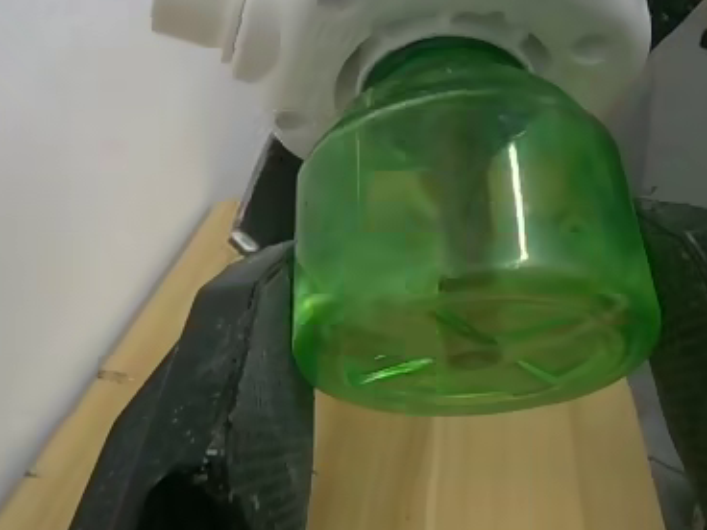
Prompt: How wide must the gripper open to fit around the small green liquid bottle (m)?
Response: 0.040 m

Prompt: How far does the camera sit from the small green liquid bottle (m)?
Response: 0.079 m

